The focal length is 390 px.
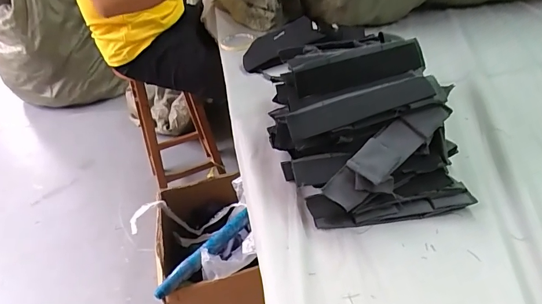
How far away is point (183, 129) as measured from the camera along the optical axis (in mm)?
1803

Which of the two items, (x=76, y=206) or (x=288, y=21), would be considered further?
(x=76, y=206)

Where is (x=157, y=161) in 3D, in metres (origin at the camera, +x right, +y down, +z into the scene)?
(-0.510, 0.043, 1.766)

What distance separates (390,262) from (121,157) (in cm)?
163.7

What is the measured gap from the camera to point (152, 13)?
1151 millimetres

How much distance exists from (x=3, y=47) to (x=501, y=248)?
2508mm

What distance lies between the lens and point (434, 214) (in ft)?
1.605

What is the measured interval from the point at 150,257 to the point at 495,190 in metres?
1.180

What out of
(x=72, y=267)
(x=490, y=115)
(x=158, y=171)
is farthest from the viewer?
(x=158, y=171)

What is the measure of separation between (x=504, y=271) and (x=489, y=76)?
1.511 feet

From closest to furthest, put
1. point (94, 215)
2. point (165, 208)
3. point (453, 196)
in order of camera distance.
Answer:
point (453, 196), point (165, 208), point (94, 215)

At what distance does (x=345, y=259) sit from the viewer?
45.8cm

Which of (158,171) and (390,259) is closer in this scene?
(390,259)

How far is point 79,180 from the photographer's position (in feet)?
5.872

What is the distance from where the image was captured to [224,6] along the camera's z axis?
1.261 metres

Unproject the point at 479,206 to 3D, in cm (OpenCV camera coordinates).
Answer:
(26.1, 6.8, 49.1)

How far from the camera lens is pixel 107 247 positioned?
58.28 inches

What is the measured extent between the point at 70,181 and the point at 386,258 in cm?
173.1

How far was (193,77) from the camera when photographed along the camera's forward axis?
1200 mm

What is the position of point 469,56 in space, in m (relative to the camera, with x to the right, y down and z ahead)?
(0.409, -0.197, 0.806)

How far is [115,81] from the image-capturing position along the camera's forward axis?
237.6 centimetres

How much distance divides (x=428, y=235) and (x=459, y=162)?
159mm

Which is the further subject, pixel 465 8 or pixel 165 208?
pixel 165 208
